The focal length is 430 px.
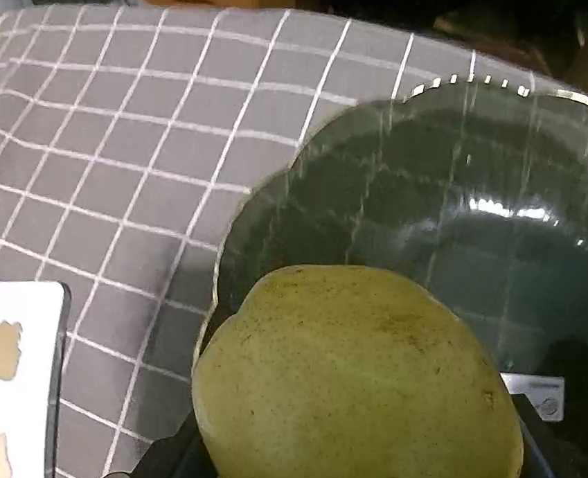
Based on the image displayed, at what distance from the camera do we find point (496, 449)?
2.67 inches

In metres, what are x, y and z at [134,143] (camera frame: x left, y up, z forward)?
(0.094, 0.057, 0.234)

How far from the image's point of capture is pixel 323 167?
18.2 centimetres

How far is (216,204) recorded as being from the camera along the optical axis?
8.49 inches

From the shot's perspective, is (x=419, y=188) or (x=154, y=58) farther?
(x=154, y=58)

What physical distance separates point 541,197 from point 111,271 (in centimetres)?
22.2

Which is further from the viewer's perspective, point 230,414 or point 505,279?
point 505,279

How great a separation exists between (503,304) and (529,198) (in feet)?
0.192

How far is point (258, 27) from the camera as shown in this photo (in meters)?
0.246

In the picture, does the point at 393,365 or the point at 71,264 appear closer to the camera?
the point at 393,365

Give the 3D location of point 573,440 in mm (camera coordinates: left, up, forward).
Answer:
(-122, -88, 142)

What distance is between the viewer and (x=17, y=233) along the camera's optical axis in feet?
0.702

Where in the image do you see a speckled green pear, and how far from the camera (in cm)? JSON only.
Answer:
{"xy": [359, 416], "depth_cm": 6.4}

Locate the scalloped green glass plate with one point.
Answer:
(504,177)

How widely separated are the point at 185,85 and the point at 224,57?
0.029 meters

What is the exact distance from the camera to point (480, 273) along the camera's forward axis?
18.6cm

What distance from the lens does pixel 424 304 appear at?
81mm

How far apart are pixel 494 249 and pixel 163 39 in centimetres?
23.8

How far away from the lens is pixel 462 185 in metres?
0.202
